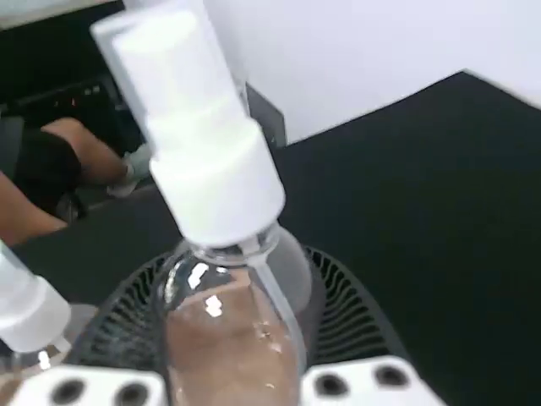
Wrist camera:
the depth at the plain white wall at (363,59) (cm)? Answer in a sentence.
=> The range from the camera to the plain white wall at (363,59) is 61.3cm.
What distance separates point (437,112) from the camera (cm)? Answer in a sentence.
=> Point (437,112) sits 38.0cm from the camera.
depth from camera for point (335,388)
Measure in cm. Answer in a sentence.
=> From where the picture was taken, point (335,388) is about 7.6cm away.
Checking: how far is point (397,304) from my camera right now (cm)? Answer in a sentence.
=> Point (397,304) has a depth from the camera of 24.5cm.
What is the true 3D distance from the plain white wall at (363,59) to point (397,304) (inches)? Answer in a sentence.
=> The straight-line distance between the plain white wall at (363,59) and point (397,304) is 18.6in.
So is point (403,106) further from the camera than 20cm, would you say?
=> yes
